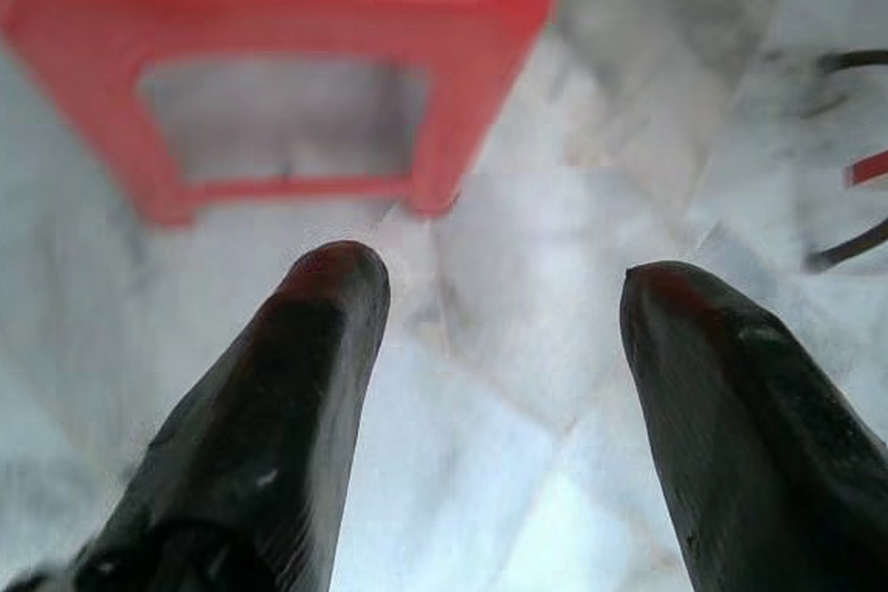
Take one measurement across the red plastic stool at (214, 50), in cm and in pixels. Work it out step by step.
Real size ~ 25.2 cm
Edges: (17, 50), (527, 50)
Size in the image = 527 - 17 = 510 px
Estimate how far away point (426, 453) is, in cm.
68.7
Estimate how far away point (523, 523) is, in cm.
70.0
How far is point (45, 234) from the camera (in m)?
0.64
